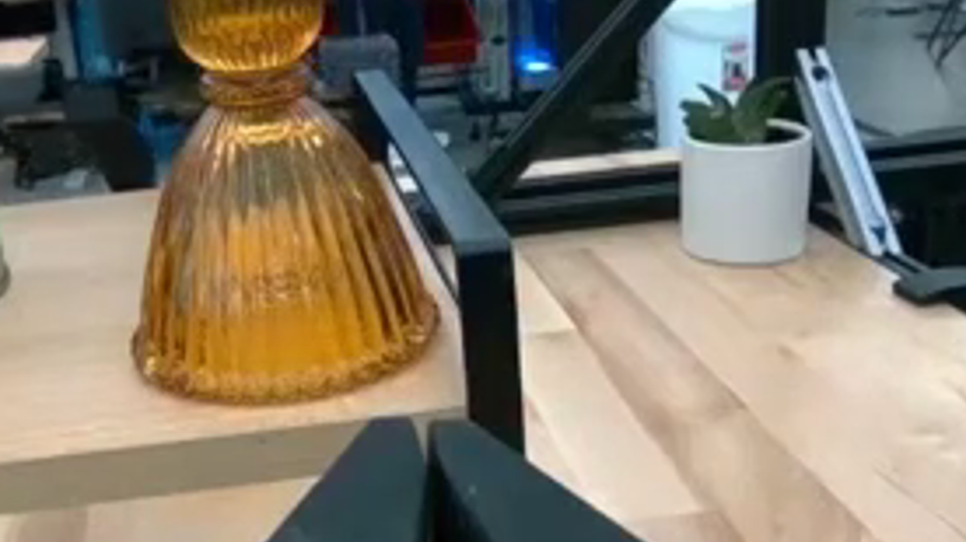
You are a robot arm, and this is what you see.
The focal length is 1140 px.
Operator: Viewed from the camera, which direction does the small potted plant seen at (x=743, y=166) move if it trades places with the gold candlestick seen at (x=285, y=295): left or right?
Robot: Left.
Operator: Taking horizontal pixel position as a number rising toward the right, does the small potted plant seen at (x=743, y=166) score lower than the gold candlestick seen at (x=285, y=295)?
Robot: No.
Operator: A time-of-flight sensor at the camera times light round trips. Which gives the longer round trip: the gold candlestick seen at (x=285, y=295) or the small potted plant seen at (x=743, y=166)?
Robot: The small potted plant.
